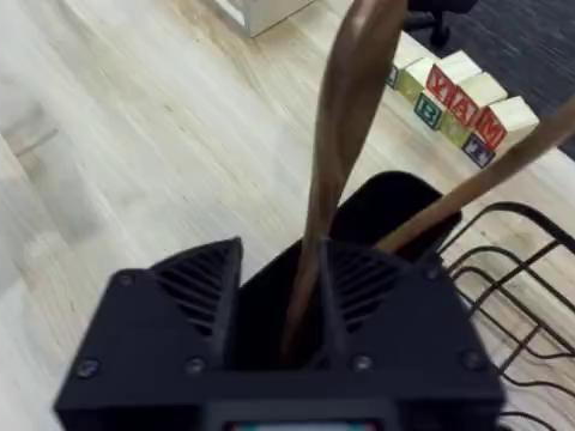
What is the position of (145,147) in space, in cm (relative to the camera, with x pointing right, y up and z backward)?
(-13.8, 6.6, -42.0)

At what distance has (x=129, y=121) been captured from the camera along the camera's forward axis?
434 mm

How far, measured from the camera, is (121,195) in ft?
1.30

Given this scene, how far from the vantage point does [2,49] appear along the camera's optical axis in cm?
47.6

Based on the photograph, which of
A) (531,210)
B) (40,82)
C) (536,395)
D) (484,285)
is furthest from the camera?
(40,82)

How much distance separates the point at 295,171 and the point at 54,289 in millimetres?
231

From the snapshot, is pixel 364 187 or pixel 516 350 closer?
pixel 364 187

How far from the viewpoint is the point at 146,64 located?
1.531ft

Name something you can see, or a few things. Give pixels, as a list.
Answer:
- darker spoon (347, 132)
- lighter spoon (534, 151)

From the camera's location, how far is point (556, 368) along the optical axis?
0.34 meters

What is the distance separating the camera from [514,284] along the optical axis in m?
0.36

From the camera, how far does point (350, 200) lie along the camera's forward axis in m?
0.26

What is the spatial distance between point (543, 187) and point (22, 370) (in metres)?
0.46

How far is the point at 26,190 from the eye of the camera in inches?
15.71

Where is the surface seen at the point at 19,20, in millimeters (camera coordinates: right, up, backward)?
(-311, 226, -496)

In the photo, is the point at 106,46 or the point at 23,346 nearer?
the point at 23,346

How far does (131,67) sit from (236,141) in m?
0.15

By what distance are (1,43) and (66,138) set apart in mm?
165
